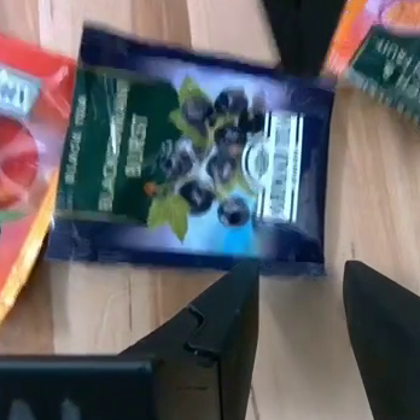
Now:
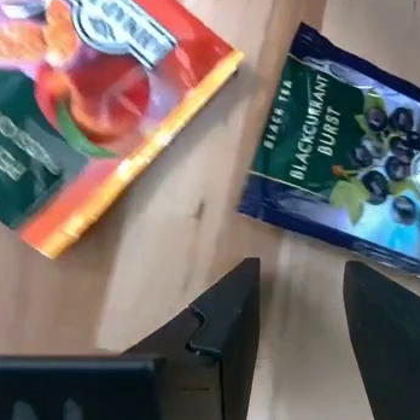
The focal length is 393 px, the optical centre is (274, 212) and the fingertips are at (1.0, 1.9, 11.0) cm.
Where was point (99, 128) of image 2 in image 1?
out of view
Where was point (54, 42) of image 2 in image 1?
out of view
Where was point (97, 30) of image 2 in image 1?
out of view
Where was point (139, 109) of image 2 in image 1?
[31, 161]
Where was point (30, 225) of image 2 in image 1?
out of view
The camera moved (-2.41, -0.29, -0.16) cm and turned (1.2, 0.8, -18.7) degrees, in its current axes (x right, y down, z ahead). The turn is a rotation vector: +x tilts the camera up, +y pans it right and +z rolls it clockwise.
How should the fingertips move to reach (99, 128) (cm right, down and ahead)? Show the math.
In image 1: out of view, so can't triangulate
Depth ~ 10.3 cm
Right of the camera = (x - centre x) * depth / focal length = (99 - 274) * 10.3 / 393 = -4.6 cm
Down from the camera = (y - centre y) * depth / focal length = (128 - 212) * 10.3 / 393 = -2.2 cm
Offset = (right, down, depth) - fingertips = (-4.6, -2.2, 10.3) - (1.0, 1.9, 11.0) = (-5.6, -4.1, -0.7) cm
Would the fingertips close on that exact spot? no
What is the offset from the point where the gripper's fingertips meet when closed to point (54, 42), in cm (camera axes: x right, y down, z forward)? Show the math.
In image 1: out of view, so can't triangulate
Depth ~ 10.3 cm
Right of the camera = (x - centre x) * depth / focal length = (54 - 274) * 10.3 / 393 = -5.8 cm
Down from the camera = (y - centre y) * depth / focal length = (42 - 212) * 10.3 / 393 = -4.5 cm
Offset = (right, down, depth) - fingertips = (-5.8, -4.5, 10.3) - (1.0, 1.9, 11.0) = (-6.8, -6.4, -0.7) cm
Would the fingertips close on that exact spot? no
